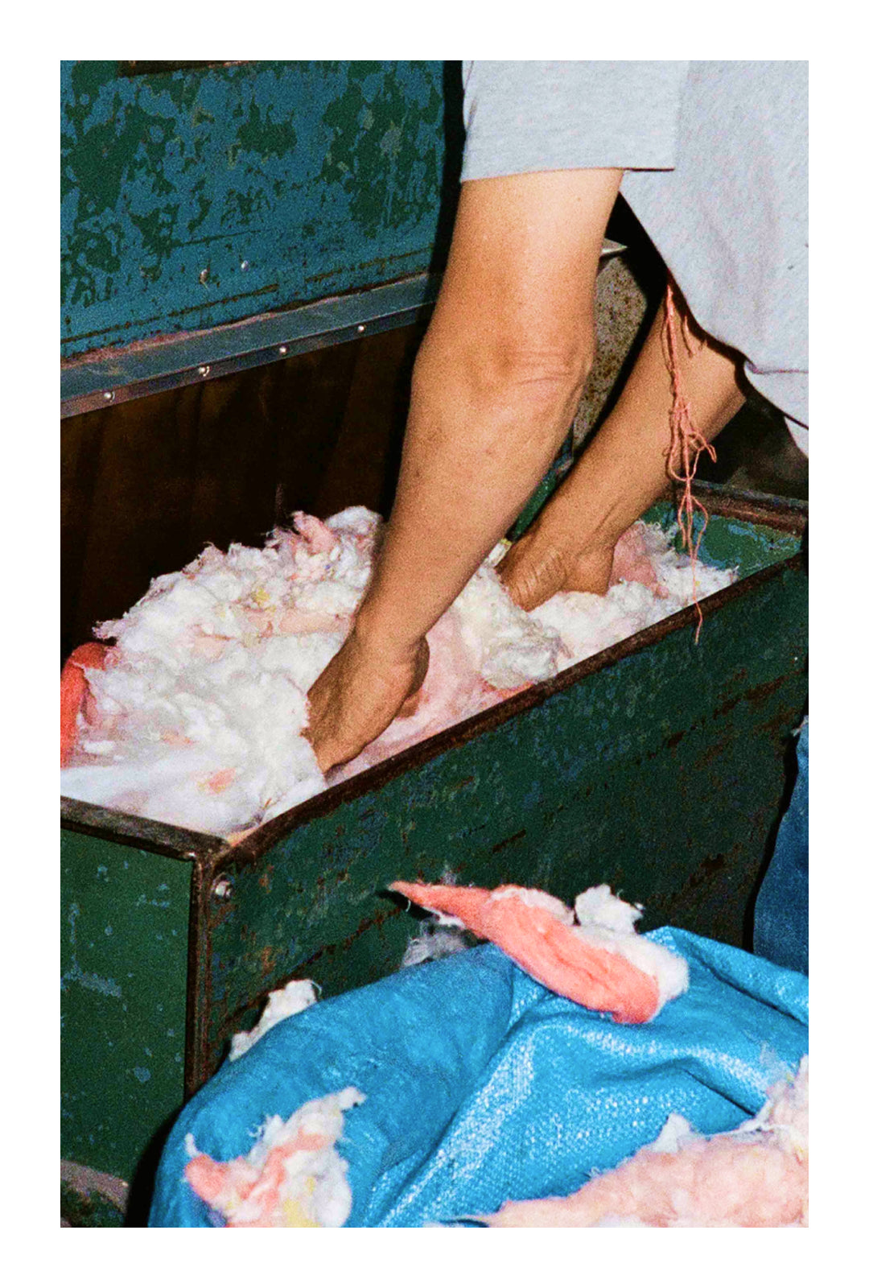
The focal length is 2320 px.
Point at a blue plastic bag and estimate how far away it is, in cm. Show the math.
Pixel: (500, 1082)
Opposite edges: (170, 1139), (804, 1025)
Span in the image = √((804 − 170)² + (1139 − 1025)²) = 644 px
True span ≈ 48.0 cm
Distance = focal length × true span / span in the image = 2320 × 48.0 / 644 = 172.9 cm
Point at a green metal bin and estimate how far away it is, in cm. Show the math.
Pixel: (428, 813)
Opposite edges: (62, 1040), (804, 658)
Span in the image = √((804 − 62)² + (1040 − 658)²) = 835 px
True span ≈ 68.8 cm
Distance = focal length × true span / span in the image = 2320 × 68.8 / 835 = 191.2 cm
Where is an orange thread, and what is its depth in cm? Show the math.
Pixel: (684, 451)
Opposite edges: (669, 278), (699, 637)
Span in the image = √((699 − 669)² + (637 − 278)²) = 360 px
True span ≈ 35.0 cm
Distance = focal length × true span / span in the image = 2320 × 35.0 / 360 = 225.6 cm
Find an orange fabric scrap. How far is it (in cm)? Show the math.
Pixel: (550, 946)
Opposite edges: (396, 881), (661, 1005)
Span in the image = √((661 − 396)² + (1005 − 881)²) = 293 px
True span ≈ 22.4 cm
Distance = focal length × true span / span in the image = 2320 × 22.4 / 293 = 177.4 cm
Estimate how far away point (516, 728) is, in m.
1.96
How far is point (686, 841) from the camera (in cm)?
232.8
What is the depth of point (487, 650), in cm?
221.7
